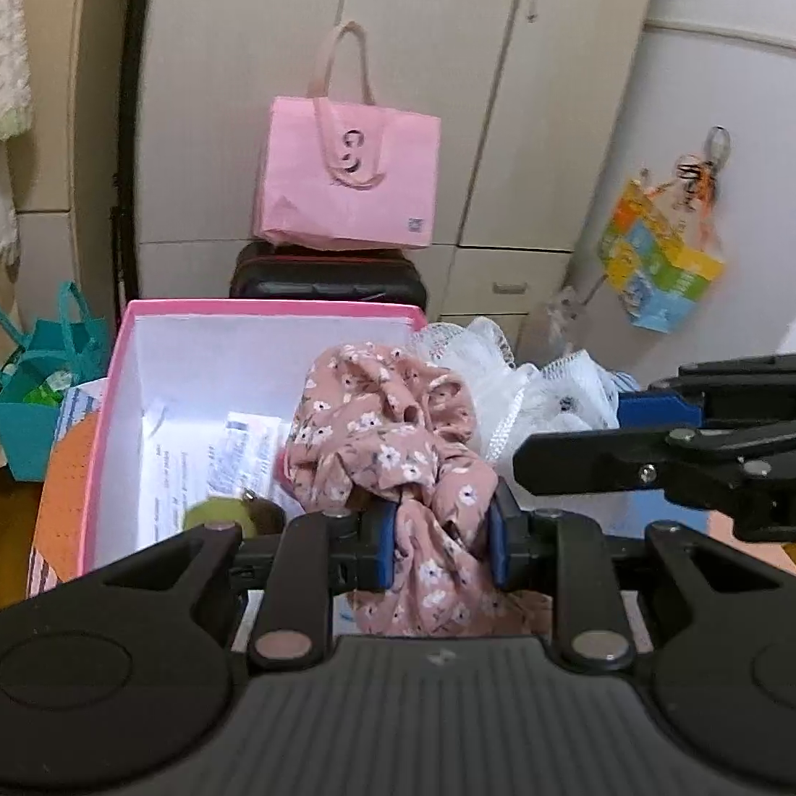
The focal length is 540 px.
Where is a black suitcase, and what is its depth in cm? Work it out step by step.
Position in the image: (269, 270)
Edge pixels: (235, 268), (421, 281)
Apparent span = sqrt((421 - 235)^2 + (281 - 268)^2) = 186 px
Physical span: about 34.0 cm
Distance = focal length * physical span / apparent span = 540 * 34.0 / 186 = 98.7 cm
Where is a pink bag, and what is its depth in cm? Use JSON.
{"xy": [349, 175], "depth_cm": 90.3}
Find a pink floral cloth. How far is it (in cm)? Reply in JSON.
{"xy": [386, 423], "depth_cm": 15.1}
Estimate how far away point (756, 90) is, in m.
0.796
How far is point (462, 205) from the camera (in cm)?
115.6
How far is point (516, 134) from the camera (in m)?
1.097
